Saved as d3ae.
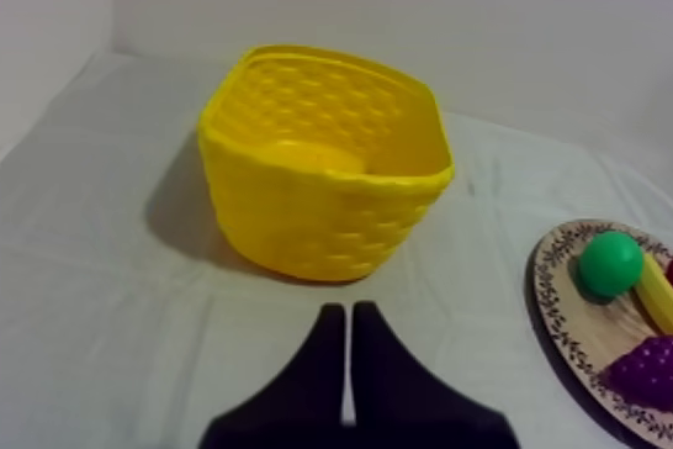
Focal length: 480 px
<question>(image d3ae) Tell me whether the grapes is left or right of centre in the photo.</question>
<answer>Right.</answer>
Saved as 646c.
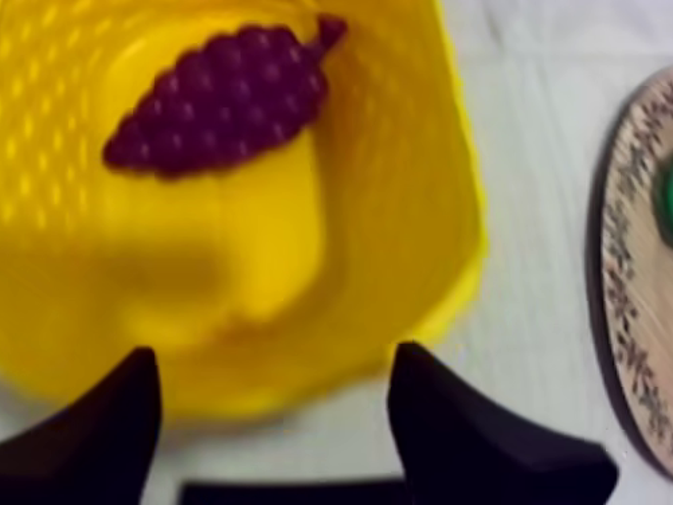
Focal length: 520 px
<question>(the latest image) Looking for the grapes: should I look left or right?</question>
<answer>Left.</answer>
